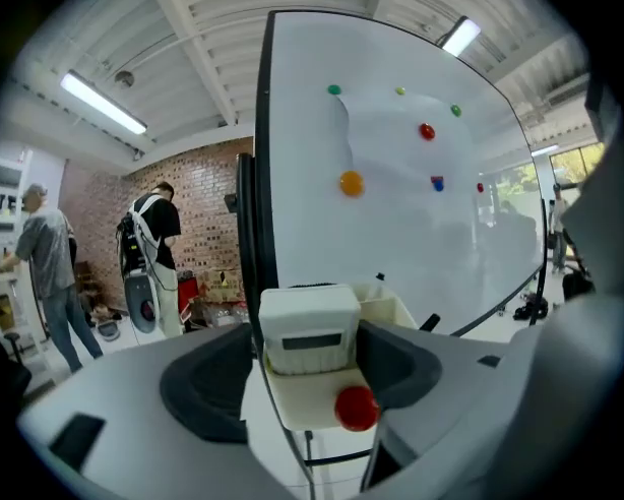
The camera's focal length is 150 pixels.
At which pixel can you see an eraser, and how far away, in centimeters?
(311,328), 7.3 cm
